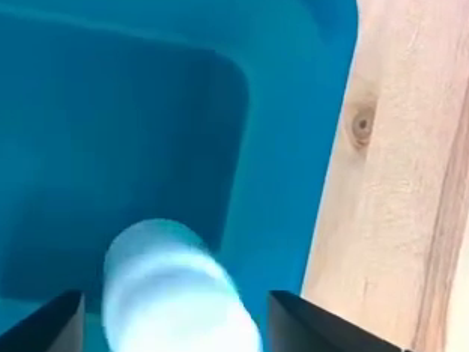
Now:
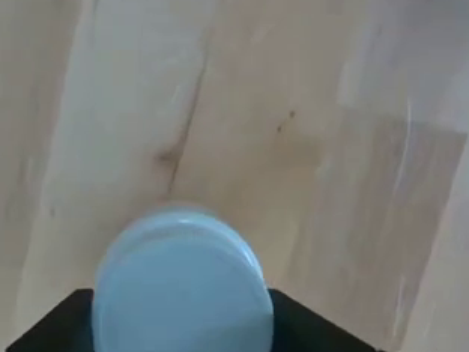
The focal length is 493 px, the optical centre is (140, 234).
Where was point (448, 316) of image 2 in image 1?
out of view
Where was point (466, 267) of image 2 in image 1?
out of view
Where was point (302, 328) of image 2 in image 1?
on the gripper
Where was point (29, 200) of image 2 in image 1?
out of view
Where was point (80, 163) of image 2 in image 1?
out of view
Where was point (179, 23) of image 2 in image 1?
out of view
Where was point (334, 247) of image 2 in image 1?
out of view
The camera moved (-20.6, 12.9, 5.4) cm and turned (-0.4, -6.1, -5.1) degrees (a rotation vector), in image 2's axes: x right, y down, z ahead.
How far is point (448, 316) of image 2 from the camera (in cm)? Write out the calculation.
Same point in image 1: out of view, so can't triangulate
Depth by eye ≈ 16.4 cm
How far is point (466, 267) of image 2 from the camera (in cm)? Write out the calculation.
Same point in image 1: out of view, so can't triangulate
Depth by eye ≈ 16.2 cm
